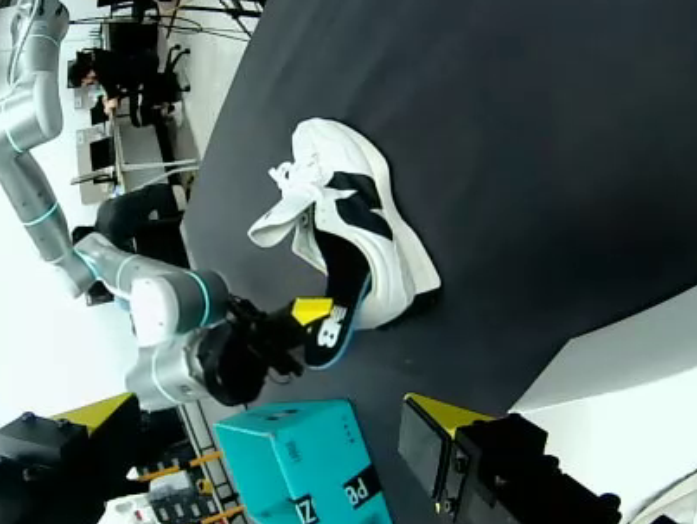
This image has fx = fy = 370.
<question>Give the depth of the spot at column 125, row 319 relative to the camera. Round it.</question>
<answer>2.9 m from the camera.</answer>
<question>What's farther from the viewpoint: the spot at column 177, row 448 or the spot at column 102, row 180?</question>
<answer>The spot at column 102, row 180 is farther.</answer>
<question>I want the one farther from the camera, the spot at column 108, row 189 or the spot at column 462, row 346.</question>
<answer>The spot at column 108, row 189 is more distant.</answer>
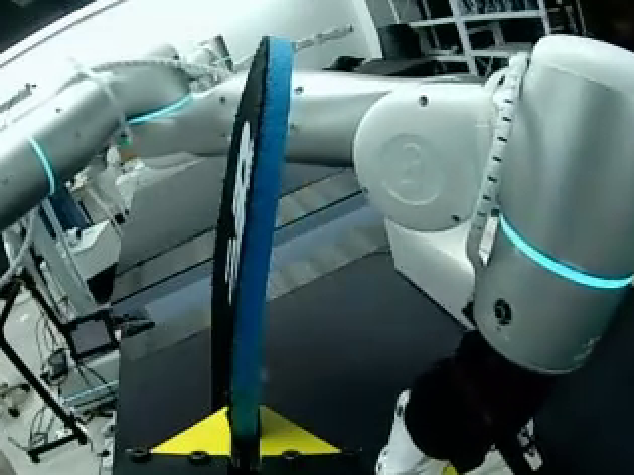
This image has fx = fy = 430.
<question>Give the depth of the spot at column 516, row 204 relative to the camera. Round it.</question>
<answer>0.2 m from the camera.</answer>
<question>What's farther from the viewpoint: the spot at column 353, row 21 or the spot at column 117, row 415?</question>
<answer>The spot at column 353, row 21 is farther.</answer>
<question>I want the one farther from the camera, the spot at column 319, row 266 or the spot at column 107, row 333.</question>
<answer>The spot at column 107, row 333 is more distant.</answer>
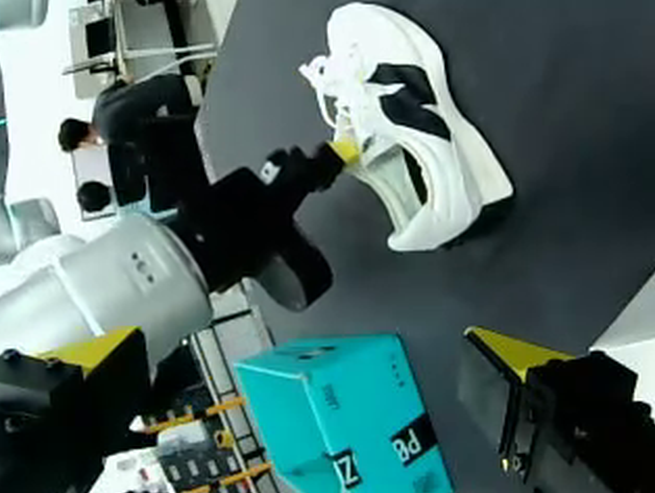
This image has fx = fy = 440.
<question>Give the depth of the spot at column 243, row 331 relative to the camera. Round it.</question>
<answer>3.4 m from the camera.</answer>
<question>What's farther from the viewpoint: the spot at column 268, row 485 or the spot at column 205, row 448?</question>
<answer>The spot at column 268, row 485 is farther.</answer>
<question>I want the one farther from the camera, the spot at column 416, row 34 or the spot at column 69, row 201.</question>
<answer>The spot at column 69, row 201 is more distant.</answer>
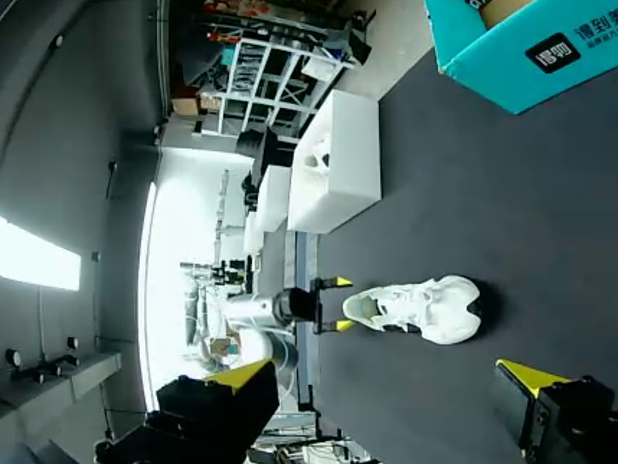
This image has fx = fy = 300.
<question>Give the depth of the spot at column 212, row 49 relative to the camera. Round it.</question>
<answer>3.0 m from the camera.</answer>
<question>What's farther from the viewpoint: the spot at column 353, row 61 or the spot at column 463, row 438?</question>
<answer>The spot at column 353, row 61 is farther.</answer>
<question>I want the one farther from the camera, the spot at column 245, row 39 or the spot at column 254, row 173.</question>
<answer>The spot at column 254, row 173 is more distant.</answer>
